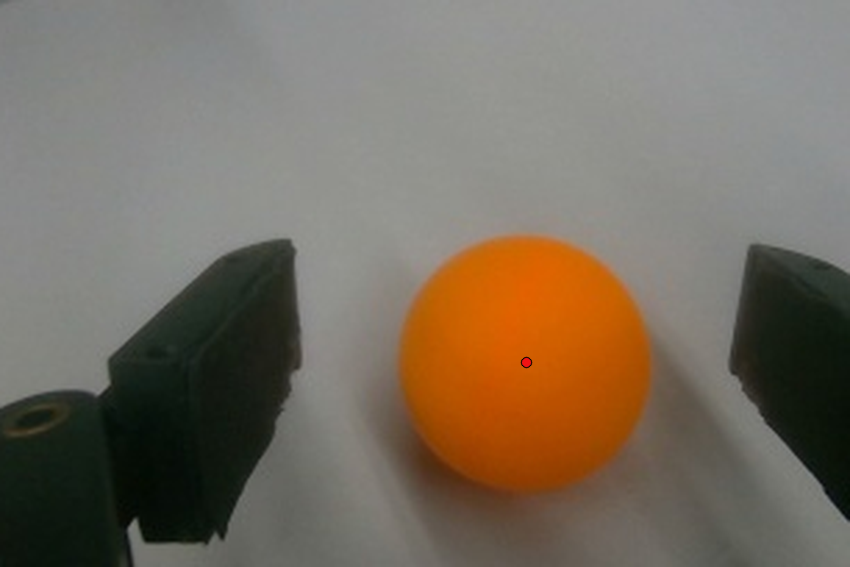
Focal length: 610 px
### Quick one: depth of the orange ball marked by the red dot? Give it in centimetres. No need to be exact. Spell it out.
Eight centimetres

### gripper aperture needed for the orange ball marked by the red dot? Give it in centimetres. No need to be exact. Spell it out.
Four centimetres

